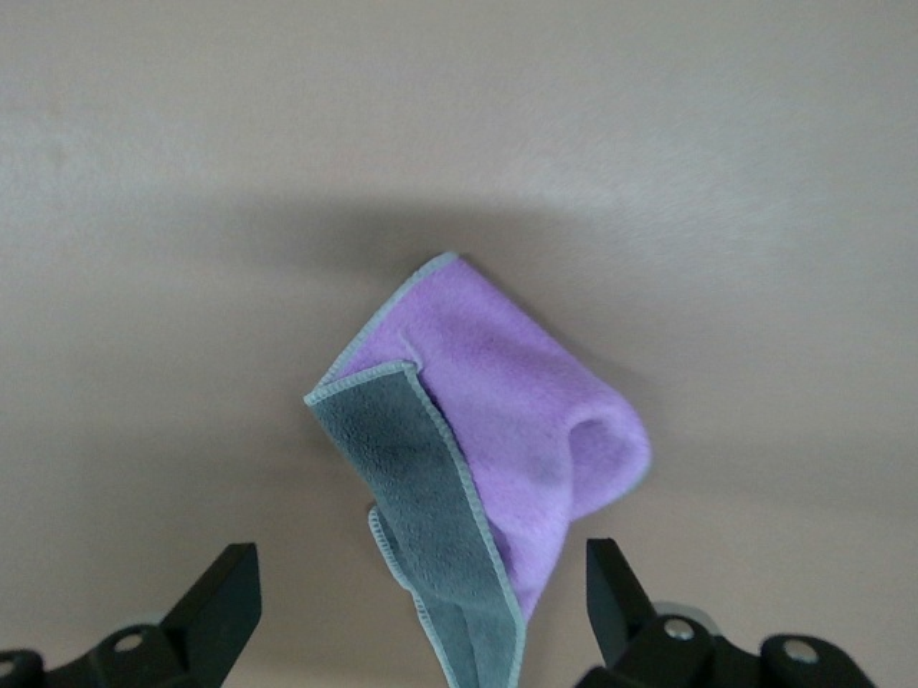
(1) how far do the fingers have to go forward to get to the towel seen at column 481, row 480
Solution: 3.4 in
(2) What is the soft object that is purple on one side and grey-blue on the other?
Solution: A cloth or small towel
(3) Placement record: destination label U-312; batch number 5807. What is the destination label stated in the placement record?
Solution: U-312
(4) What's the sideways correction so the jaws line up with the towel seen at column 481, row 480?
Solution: 0.8 in to the right
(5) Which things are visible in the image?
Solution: A folded two-tone cloth and two black gripper fingers are visible on or above a plain beige surface.
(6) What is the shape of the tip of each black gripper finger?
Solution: Angular and wedge-like
